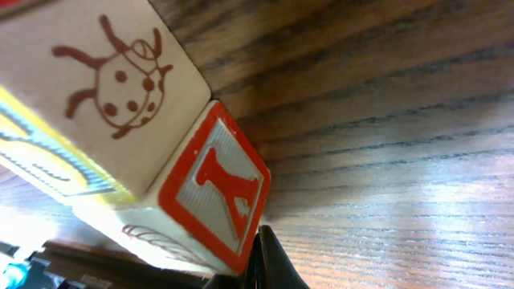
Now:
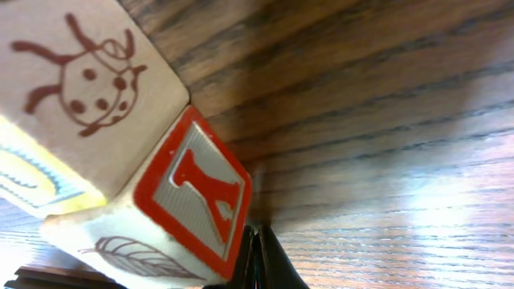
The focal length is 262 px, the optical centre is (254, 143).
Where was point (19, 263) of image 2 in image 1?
[46, 237]
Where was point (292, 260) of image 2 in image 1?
[311, 253]
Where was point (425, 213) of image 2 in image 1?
[455, 218]
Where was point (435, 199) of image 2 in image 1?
[468, 206]
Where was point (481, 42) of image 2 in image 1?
out of view
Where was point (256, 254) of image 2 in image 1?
on the gripper
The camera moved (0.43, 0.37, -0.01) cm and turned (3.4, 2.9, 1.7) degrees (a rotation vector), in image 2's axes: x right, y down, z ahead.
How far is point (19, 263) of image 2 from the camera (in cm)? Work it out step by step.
Match in image 1: (46, 237)
Lens distortion: small
Without the rotation = (46, 237) rotated by (-3.4, -2.9, -1.7) degrees = (21, 266)
Disparity in y = 266 - 263 = 3 px, too small to triangulate
Depth ≈ 26.9 cm
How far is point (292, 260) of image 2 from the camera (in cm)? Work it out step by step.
Match in image 1: (311, 253)
Lens distortion: small
Without the rotation = (311, 253) rotated by (-3.4, -2.9, -1.7) degrees = (302, 269)
Disparity in x = 302 - 292 = 10 px
Pixels from centre = 302 - 254 = 48 px
Depth = (focal length × move right - pixels from centre × move ahead) / disparity = (262 × 0.43 - 48 × (-0.01)) / 10 = (112.66 - (-0.48)) / 10 = 113.14 / 10 = 11.3 cm
